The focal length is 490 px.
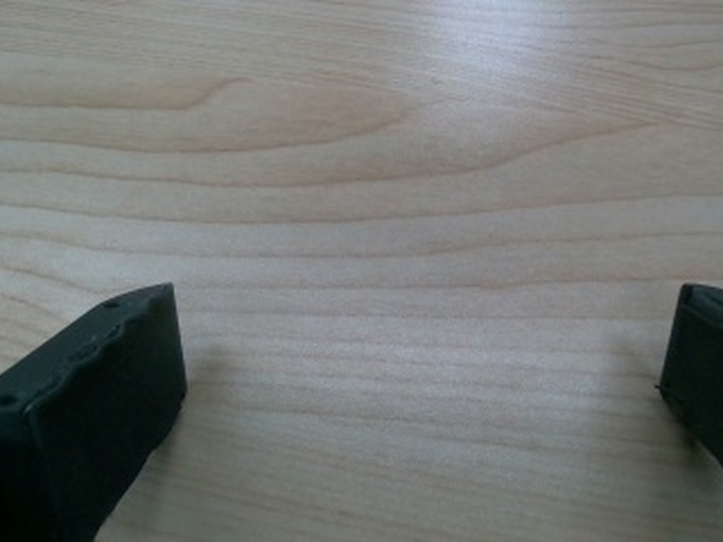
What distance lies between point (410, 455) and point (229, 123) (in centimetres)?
9.3

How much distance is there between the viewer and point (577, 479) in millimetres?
87

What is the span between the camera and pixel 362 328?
4.02 inches

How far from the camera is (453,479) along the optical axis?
0.290 feet

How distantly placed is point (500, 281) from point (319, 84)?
73 millimetres

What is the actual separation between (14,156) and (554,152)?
0.14 meters

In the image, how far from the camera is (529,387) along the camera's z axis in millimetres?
95

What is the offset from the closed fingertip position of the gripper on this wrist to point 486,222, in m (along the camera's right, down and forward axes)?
(0.016, -0.018, 0.000)

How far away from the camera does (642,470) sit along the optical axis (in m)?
0.09

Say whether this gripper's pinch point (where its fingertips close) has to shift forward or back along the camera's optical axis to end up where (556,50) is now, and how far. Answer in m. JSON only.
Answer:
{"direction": "forward", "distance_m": 0.025}

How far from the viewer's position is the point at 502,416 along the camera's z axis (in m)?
0.09

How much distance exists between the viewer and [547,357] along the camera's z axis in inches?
3.85

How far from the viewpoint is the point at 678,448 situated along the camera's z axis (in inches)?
3.49

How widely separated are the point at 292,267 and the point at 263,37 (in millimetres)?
77

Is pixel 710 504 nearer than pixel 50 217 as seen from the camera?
Yes

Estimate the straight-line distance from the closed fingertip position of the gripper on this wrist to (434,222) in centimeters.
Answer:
1.8

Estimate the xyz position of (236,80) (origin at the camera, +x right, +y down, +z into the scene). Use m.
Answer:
(-0.034, -0.053, 0.136)

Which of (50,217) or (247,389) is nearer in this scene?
(247,389)

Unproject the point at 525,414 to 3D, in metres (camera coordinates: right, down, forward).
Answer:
(0.031, 0.028, 0.093)

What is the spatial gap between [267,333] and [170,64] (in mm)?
87

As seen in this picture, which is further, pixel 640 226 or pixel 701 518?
pixel 640 226

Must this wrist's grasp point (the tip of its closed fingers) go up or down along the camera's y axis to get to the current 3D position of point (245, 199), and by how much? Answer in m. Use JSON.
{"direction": "up", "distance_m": 0.023}

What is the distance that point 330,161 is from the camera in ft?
0.40

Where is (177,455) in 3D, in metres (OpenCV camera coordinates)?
(-0.034, 0.034, 0.093)
